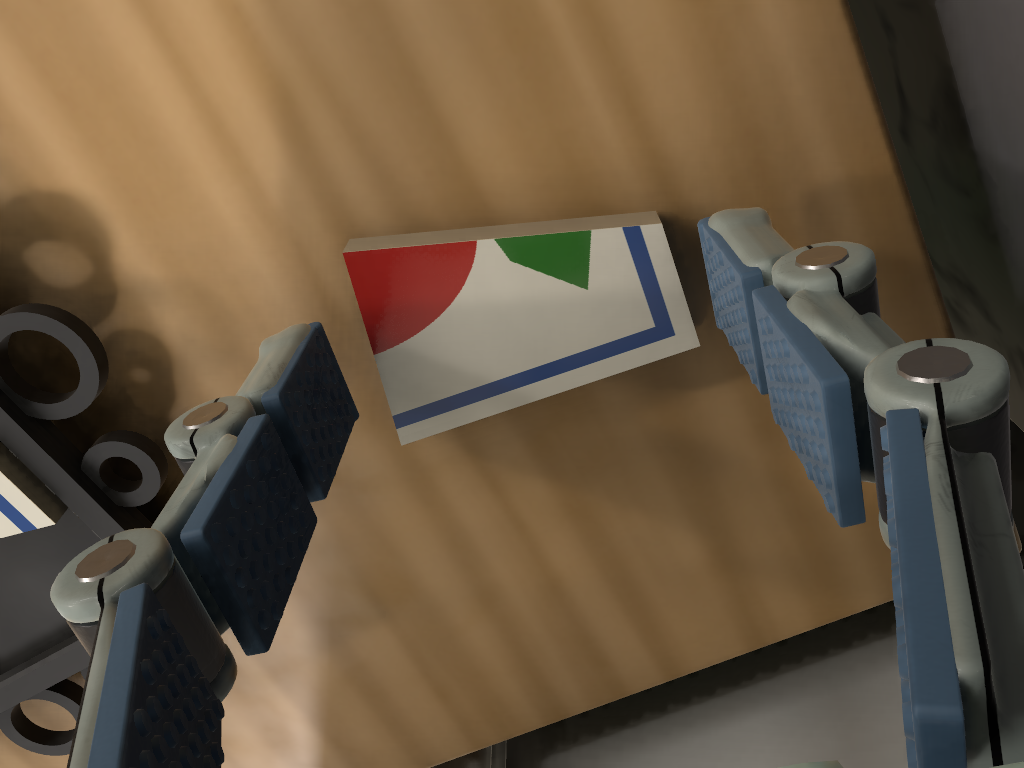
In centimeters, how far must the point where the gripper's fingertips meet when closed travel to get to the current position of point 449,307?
2.6

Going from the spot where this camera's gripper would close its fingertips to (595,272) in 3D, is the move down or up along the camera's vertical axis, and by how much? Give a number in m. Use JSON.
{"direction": "up", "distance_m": 0.019}

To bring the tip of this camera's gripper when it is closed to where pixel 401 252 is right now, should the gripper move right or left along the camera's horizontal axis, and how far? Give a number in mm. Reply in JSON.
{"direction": "left", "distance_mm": 25}

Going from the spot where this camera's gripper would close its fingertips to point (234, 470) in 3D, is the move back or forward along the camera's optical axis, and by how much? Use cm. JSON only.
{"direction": "back", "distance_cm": 3.5}

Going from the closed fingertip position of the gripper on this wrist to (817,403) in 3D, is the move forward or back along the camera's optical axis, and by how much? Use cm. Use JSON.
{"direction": "back", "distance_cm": 5.7}

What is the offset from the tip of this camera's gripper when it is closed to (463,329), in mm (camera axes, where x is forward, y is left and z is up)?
(20, 12, 7)

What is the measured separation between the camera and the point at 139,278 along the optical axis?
0.642 ft

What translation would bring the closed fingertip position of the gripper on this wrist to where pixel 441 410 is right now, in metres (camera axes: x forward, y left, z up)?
(0.030, 0.018, -0.011)

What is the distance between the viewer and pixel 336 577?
0.769ft

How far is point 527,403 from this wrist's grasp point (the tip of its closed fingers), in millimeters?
30

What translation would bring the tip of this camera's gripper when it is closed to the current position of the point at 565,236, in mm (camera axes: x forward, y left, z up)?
(11, -10, 26)

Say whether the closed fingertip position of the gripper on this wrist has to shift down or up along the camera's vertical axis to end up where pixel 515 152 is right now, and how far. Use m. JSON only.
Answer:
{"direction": "up", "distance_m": 0.044}

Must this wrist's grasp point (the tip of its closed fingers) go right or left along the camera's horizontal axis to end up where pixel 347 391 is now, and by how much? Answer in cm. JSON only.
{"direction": "left", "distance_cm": 3.8}

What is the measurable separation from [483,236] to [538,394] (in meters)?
0.038

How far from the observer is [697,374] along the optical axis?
0.675 ft

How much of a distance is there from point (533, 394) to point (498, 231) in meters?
0.038

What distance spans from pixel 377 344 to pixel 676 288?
0.066m

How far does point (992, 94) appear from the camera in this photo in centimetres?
17.2

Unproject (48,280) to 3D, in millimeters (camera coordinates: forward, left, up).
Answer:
(196, 104, 23)

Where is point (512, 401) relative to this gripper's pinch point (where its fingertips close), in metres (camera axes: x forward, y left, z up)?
(0.029, 0.001, -0.009)
